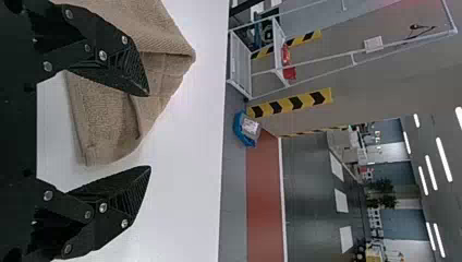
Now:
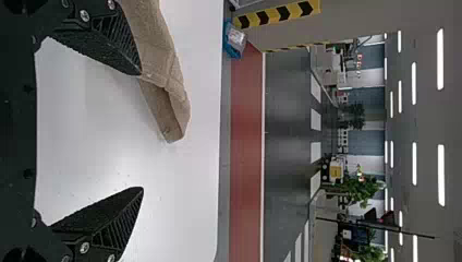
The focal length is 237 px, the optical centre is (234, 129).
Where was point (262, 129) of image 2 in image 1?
[282, 215]
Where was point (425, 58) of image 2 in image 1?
[448, 132]
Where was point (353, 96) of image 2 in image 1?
[378, 172]
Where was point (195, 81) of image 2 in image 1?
[178, 247]
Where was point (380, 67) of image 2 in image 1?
[401, 141]
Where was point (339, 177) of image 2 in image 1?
out of view
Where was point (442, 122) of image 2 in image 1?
out of view
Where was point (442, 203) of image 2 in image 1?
out of view
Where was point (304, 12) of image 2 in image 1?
[316, 101]
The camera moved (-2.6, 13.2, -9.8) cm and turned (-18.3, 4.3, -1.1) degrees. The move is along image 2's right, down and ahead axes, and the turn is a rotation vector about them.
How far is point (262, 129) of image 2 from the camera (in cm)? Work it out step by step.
Match in image 1: (282, 215)
Lens distortion: small
With the camera's turn undone = (282, 215) rotated by (18.3, -4.3, 1.1) degrees = (260, 136)
Shift in y = 136 - 129 = 7 px, too small to triangulate
Depth ~ 309.7 cm
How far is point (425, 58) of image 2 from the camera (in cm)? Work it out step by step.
Match in image 1: (448, 132)
Lens distortion: small
With the camera's turn undone = (448, 132) rotated by (18.3, -4.3, 1.1) degrees = (427, 60)
Shift in x = 427 - 425 = 2 px, too small to triangulate
Depth ~ 608.5 cm
